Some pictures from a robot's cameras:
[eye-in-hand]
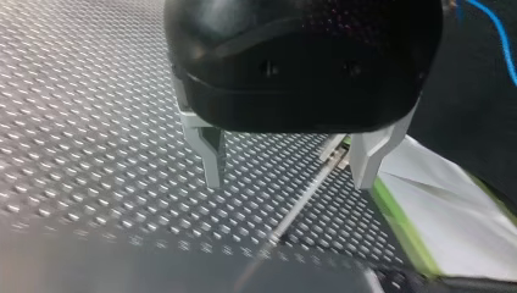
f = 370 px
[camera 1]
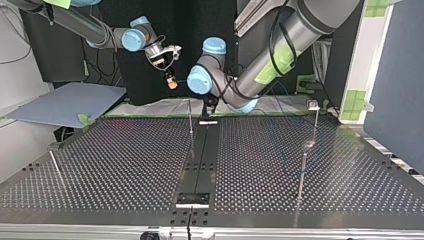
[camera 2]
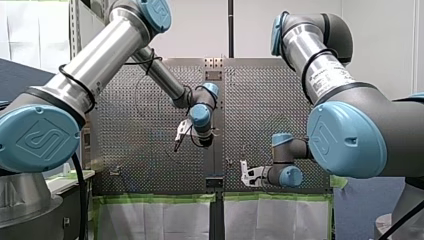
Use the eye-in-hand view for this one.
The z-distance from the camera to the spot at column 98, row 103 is 40.8 cm.
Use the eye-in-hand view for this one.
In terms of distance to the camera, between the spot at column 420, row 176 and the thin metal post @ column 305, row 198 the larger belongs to the spot at column 420, row 176.
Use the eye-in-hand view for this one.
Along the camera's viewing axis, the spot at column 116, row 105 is 42.3 cm out.
